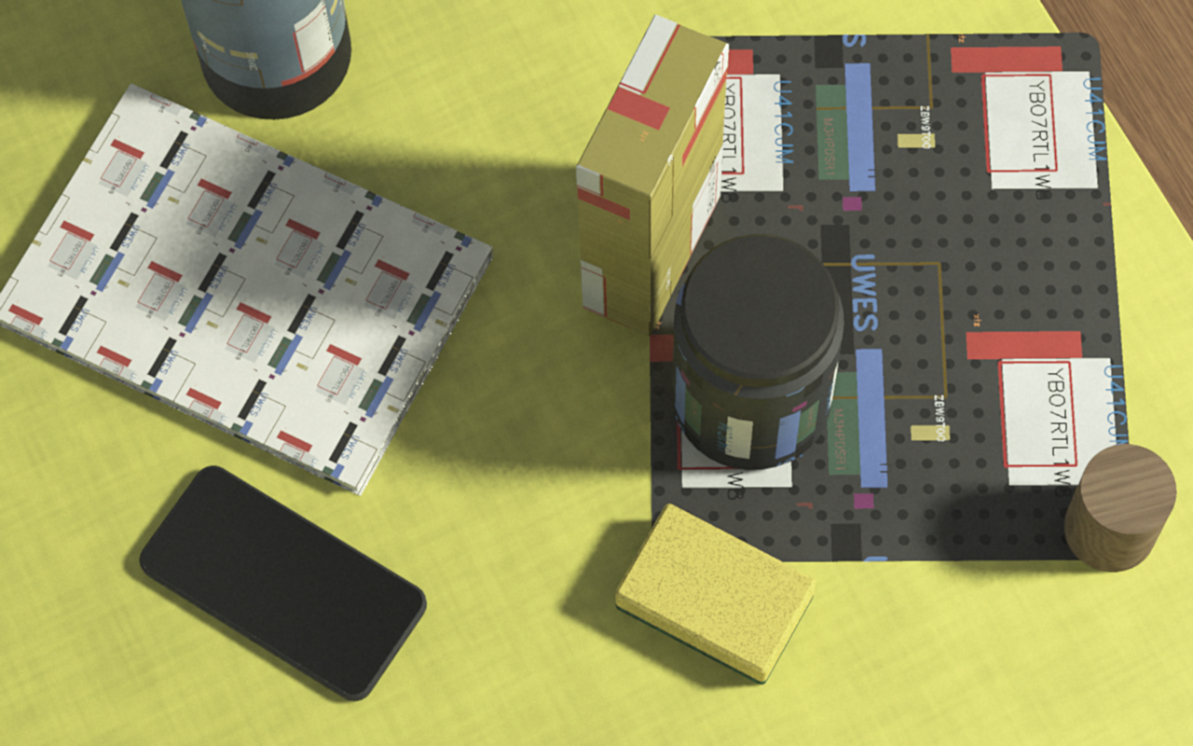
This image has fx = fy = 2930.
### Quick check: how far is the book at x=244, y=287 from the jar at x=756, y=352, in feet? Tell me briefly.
Looks like 1.0 ft.

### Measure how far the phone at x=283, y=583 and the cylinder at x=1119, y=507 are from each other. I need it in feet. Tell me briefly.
Looks like 1.5 ft.

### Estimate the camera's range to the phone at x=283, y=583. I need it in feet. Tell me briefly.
5.2 ft or so.

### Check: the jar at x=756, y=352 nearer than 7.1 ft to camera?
yes

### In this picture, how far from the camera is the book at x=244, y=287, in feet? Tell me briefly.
Somewhere near 5.3 ft.

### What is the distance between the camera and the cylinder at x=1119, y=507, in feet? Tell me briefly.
It's roughly 5.0 ft from the lens.

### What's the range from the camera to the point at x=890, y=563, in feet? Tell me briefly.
It's 5.2 ft away.

